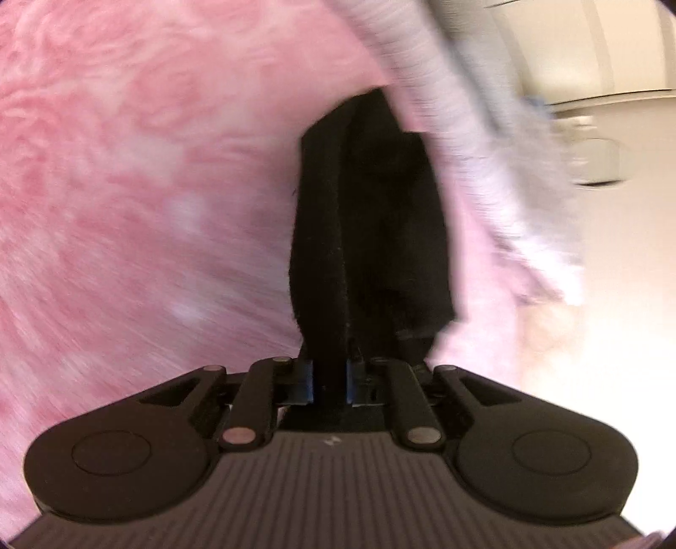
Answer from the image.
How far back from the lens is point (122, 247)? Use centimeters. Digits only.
16.8
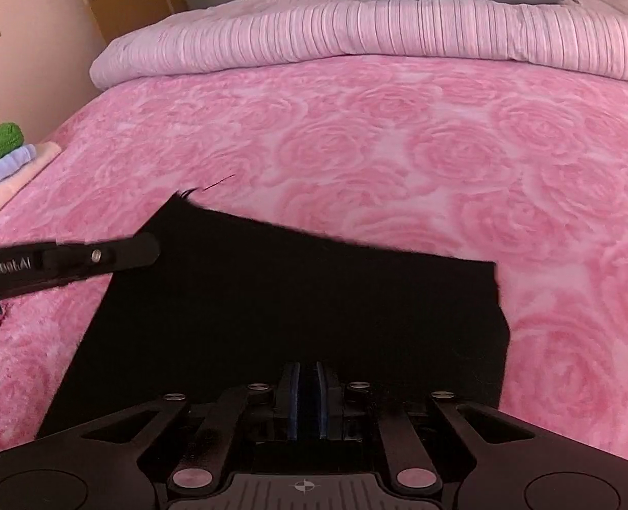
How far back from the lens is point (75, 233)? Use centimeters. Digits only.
42.1
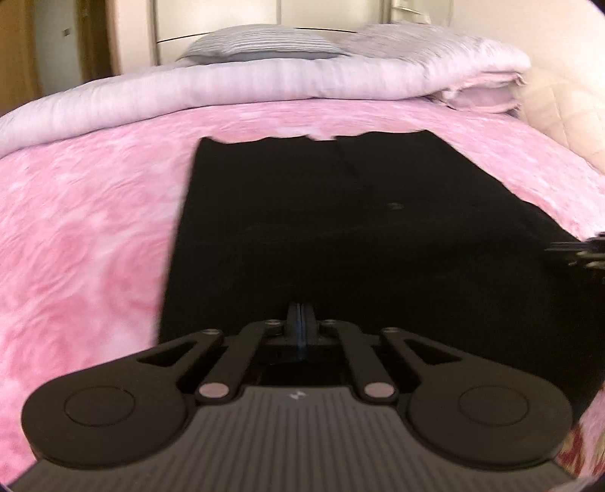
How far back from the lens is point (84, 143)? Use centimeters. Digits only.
49.3
